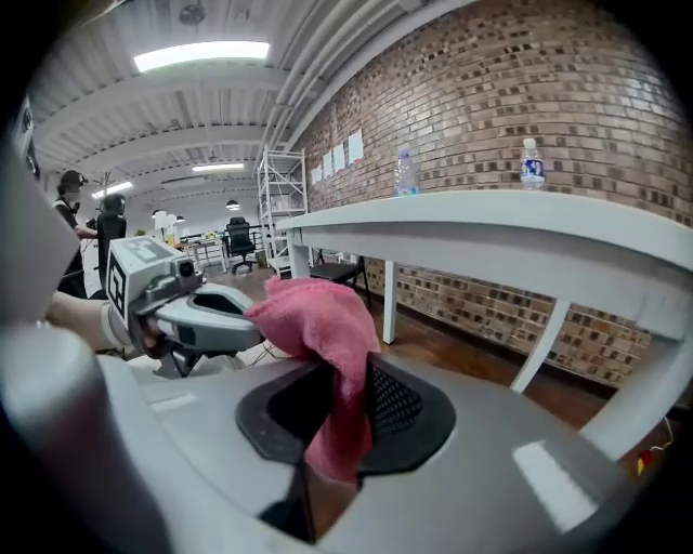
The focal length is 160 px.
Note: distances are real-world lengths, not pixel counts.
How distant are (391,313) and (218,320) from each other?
888 millimetres

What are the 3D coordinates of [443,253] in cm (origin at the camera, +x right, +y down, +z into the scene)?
(9.2, -1.8, 15.2)

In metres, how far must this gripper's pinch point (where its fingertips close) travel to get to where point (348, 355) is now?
0.016

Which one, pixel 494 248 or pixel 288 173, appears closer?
pixel 494 248

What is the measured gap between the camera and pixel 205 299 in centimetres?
14.4

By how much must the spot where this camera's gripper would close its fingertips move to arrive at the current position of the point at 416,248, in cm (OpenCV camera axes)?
(8.0, -7.9, 6.9)

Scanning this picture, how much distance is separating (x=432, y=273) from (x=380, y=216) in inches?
38.92

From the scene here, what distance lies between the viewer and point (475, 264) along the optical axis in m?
0.127

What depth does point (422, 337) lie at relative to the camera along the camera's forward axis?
1.006 m

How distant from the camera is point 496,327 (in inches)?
28.36

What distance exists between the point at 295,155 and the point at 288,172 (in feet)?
1.694

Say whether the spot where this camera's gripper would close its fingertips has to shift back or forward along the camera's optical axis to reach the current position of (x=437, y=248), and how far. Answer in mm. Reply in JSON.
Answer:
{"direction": "forward", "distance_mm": 48}

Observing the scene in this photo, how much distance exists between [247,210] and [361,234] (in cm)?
523.2

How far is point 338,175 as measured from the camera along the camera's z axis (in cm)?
163.3

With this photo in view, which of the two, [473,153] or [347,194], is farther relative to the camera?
[347,194]

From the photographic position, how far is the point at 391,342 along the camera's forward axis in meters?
0.976

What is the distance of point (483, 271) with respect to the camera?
0.403 ft

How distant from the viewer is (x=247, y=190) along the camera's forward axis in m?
4.063

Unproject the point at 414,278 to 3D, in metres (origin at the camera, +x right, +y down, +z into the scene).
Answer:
(0.459, 0.050, 1.155)

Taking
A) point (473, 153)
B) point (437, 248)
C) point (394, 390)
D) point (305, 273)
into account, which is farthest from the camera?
point (473, 153)

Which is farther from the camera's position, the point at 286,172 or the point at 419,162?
the point at 286,172

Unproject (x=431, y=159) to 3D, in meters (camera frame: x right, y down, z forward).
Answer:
(0.495, -0.694, 0.839)

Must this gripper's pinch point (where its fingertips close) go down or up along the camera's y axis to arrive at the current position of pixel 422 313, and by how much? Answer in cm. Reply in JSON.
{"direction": "down", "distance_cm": 25.4}

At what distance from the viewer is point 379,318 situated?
4.158ft

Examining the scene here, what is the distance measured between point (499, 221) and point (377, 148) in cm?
142.7

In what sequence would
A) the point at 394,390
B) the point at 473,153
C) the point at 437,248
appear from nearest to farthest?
the point at 394,390, the point at 437,248, the point at 473,153

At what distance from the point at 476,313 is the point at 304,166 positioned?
2.777 metres
